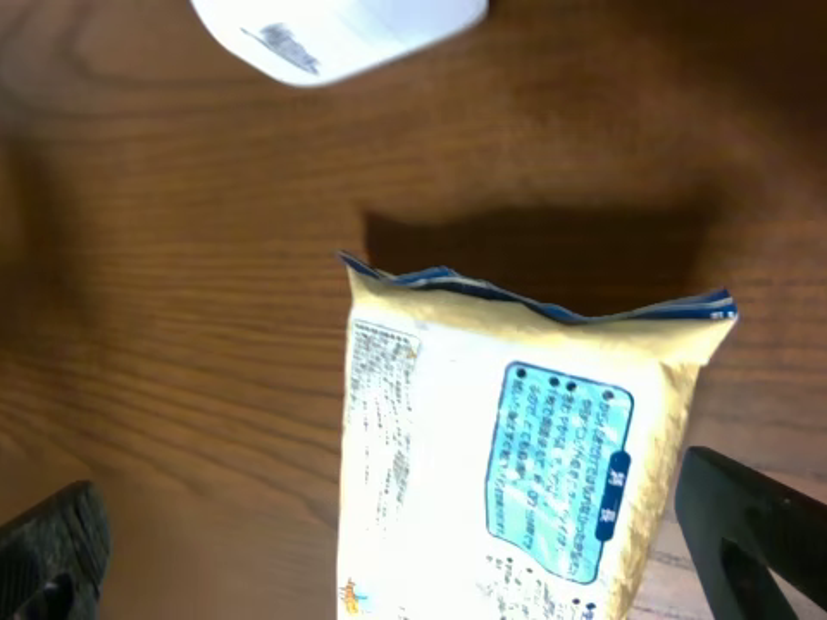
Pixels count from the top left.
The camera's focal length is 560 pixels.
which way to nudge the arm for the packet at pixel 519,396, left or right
Looks like right.

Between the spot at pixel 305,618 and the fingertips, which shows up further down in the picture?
In the picture, the spot at pixel 305,618 appears further down.

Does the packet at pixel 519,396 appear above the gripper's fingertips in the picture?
Yes.

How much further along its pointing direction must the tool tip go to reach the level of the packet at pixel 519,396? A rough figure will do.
6 cm from the fingertips.

